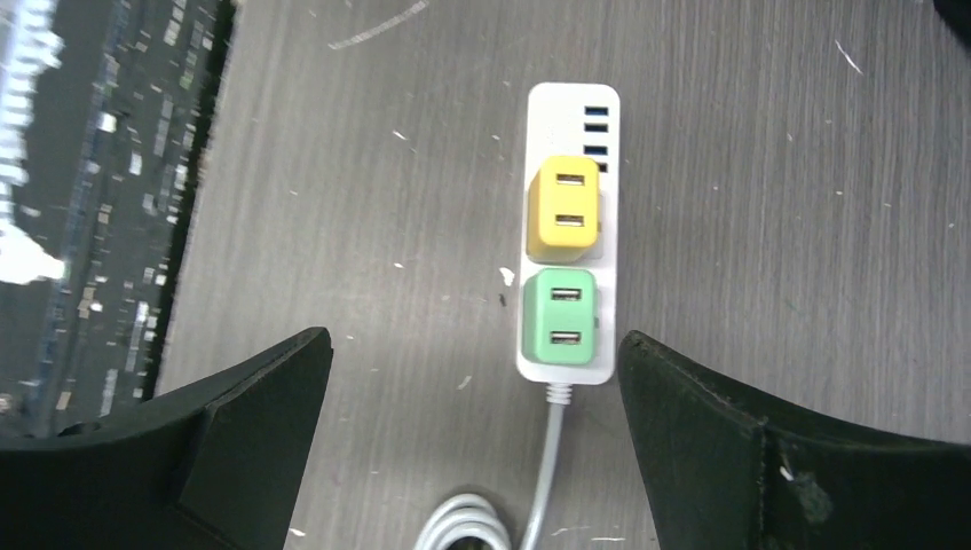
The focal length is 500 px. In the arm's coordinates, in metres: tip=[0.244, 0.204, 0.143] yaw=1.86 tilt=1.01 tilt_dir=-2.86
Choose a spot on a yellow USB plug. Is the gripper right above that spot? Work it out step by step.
Yellow USB plug: pixel (565, 188)
Going straight down, the gripper lands at: (471, 344)
Offset right in the picture: about 0.041 m
Offset up in the picture: about 0.065 m
Picture right, in the arm's axes = (cos(yaw), sin(yaw)) = (cos(1.86), sin(1.86)) = (-0.285, 0.958)
Picture up, in the arm's axes = (-sin(yaw), cos(yaw)) = (-0.958, -0.285)
Move = offset right * picture right + offset up * picture up = 0.041 * (-0.285, 0.958) + 0.065 * (-0.958, -0.285) = (-0.074, 0.021) m
New position = tip + move = (0.244, 0.204) + (-0.074, 0.021) = (0.170, 0.225) m
Length of the move = sqrt((-0.074)^2 + 0.021^2) = 0.077 m
Lined up (within 0.02 m)? 0.077 >= 0.02, so no
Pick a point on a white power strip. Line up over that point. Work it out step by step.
White power strip: pixel (575, 109)
Going straight down, the gripper lands at: (471, 344)
Offset right in the picture: about 0.056 m
Offset up in the picture: about 0.122 m
Picture right, in the arm's axes = (cos(yaw), sin(yaw)) = (cos(1.86), sin(1.86)) = (-0.285, 0.958)
Picture up, in the arm's axes = (-sin(yaw), cos(yaw)) = (-0.958, -0.285)
Move = offset right * picture right + offset up * picture up = 0.056 * (-0.285, 0.958) + 0.122 * (-0.958, -0.285) = (-0.133, 0.019) m
New position = tip + move = (0.244, 0.204) + (-0.133, 0.019) = (0.111, 0.223) m
Length of the move = sqrt((-0.133)^2 + 0.019^2) = 0.134 m
Lined up to begin with (within 0.02 m)? 0.134 >= 0.02, so no
